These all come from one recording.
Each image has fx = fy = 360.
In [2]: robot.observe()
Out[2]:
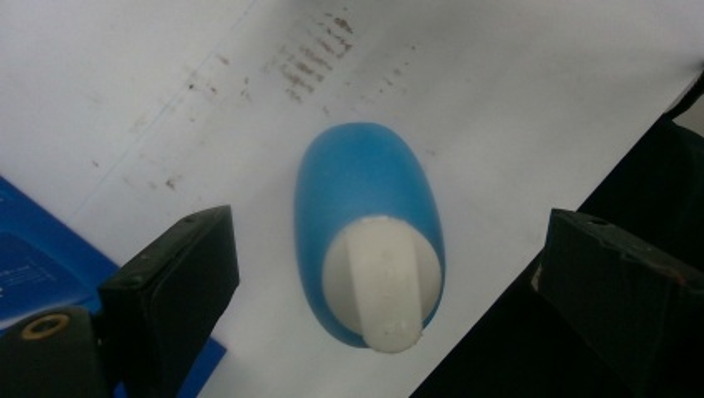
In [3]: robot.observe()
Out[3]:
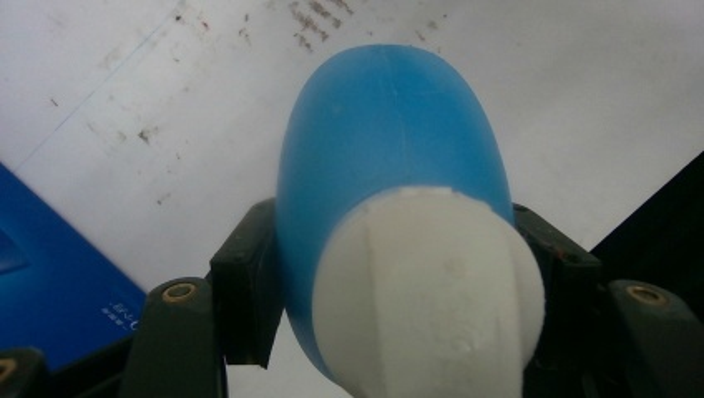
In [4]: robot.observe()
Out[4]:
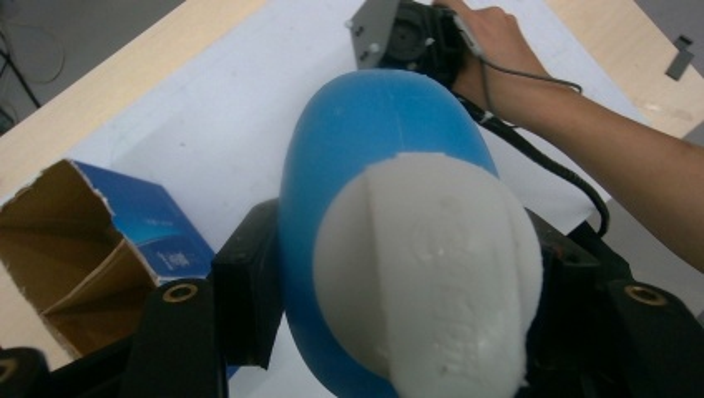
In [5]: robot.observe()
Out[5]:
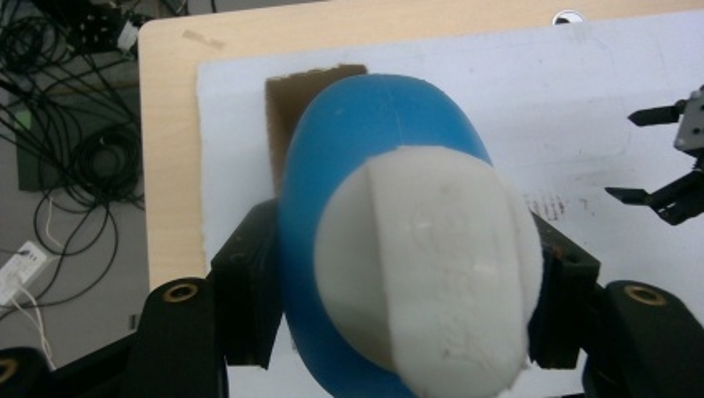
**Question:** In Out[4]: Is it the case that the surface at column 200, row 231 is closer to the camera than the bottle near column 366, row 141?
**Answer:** No.

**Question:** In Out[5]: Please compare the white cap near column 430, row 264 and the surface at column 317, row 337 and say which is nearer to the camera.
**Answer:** white cap near column 430, row 264

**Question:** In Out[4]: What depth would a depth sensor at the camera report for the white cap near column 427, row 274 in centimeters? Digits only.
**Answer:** 5.3

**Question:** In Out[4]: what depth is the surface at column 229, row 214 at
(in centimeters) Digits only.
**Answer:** 48.1

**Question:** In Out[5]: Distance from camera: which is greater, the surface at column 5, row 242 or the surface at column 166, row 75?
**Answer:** surface at column 5, row 242

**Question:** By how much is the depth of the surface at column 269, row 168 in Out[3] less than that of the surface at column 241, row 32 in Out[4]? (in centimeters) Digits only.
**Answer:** 26.9

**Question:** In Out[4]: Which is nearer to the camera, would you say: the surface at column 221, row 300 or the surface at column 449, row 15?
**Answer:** surface at column 221, row 300

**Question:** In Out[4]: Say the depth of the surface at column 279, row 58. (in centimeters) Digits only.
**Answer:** 49.8

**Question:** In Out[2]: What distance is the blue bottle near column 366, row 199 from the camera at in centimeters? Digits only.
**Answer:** 11.2

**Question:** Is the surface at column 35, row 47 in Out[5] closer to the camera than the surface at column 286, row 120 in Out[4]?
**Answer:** No.

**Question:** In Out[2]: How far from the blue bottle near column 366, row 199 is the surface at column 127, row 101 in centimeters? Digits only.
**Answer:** 24.9

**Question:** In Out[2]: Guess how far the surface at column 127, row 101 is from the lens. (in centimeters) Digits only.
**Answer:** 27.2

